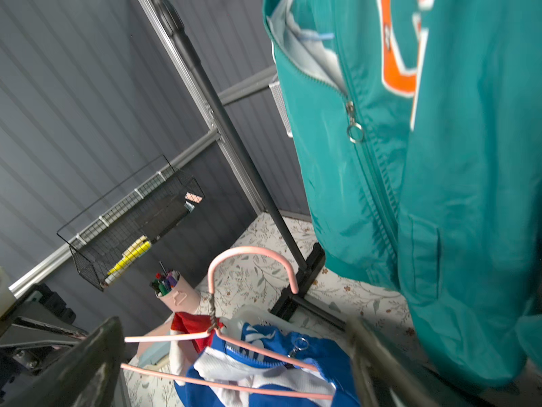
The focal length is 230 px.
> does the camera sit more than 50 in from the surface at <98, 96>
No
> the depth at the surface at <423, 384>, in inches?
About 2.7 in from the camera.
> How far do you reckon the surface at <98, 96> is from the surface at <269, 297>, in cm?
72.5 cm or so.
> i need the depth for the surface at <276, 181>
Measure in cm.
Maybe 87.0 cm.
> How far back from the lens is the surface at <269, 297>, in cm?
64.9 cm, roughly.
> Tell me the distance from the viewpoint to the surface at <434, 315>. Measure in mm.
294 mm.
